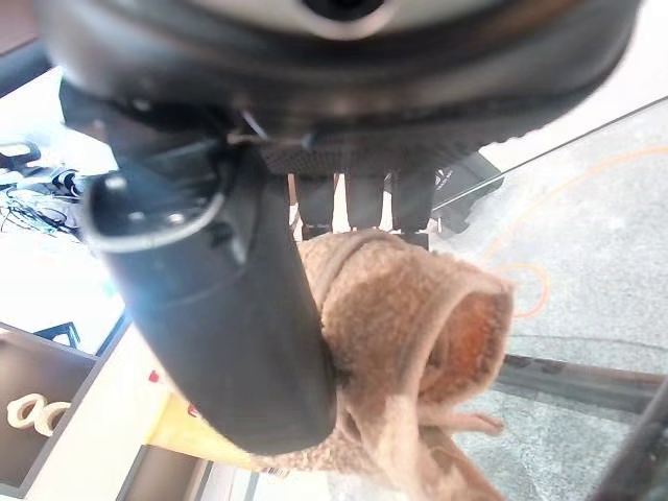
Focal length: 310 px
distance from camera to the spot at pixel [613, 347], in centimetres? Its depth is about 44.1 centimetres.
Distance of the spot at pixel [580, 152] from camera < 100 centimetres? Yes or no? yes
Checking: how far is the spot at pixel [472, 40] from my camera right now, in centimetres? The camera is 4.5 centimetres from the spot at pixel [472, 40].
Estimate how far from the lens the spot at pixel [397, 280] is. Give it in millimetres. Roughly 82 millimetres from the viewpoint.
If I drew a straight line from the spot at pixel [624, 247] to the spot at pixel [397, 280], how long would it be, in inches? Estimated: 24.3 inches.
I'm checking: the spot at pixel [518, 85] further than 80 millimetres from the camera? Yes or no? no
